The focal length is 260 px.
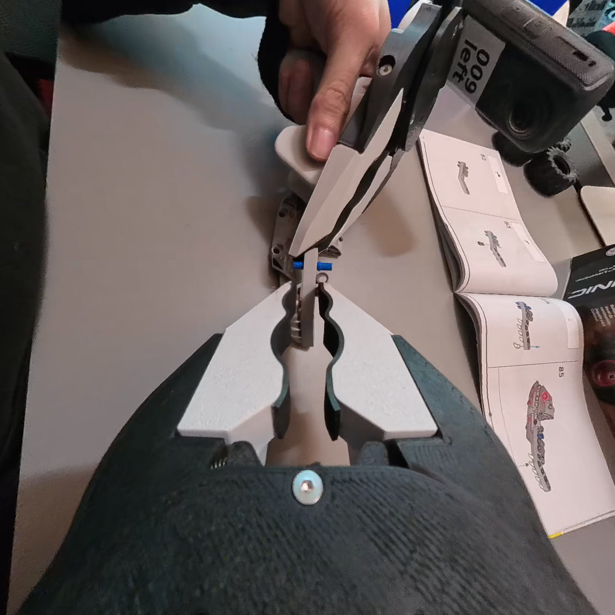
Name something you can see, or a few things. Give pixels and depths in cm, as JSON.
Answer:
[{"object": "grey table", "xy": [150, 233], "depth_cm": 17.1}, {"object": "black box", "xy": [592, 286], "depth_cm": 26.2}, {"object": "blue pin", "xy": [324, 265], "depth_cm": 15.6}, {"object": "open instruction booklet", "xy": [499, 266], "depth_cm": 24.3}, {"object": "grey bent beam", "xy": [307, 316], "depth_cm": 15.6}]

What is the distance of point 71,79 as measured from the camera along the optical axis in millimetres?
186

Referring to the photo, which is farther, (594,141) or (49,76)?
(594,141)

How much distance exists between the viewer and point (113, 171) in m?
0.176

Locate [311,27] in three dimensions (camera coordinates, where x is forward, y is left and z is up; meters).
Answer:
(0.151, -0.002, 0.164)

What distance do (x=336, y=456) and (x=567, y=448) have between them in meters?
0.214

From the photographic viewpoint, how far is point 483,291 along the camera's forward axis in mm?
243

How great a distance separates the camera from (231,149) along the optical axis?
21.0 cm

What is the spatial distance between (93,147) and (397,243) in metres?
0.241

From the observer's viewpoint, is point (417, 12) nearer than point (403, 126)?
Yes

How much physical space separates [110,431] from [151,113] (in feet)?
0.732

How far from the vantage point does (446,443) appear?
6.1cm

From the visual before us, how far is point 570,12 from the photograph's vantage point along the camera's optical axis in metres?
1.542

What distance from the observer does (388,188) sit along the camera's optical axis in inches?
9.91

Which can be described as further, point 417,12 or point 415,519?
point 417,12

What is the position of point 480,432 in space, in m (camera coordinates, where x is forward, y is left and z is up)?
(0.063, -0.042, -0.031)

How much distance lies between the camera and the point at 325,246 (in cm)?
16.6

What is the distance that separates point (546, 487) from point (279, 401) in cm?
26.5
